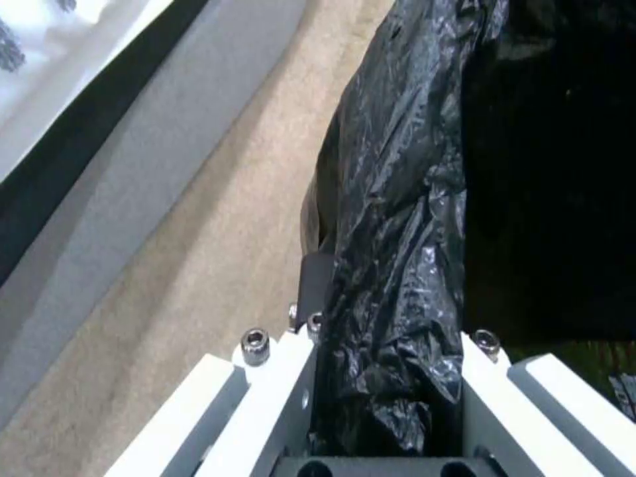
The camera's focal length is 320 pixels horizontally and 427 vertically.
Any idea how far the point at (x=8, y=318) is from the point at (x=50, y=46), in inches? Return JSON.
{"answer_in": 11.4}

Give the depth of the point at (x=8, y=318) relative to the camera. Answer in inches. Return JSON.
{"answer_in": 14.8}

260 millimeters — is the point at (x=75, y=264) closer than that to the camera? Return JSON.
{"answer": false}

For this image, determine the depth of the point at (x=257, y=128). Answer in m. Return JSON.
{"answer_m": 0.637}

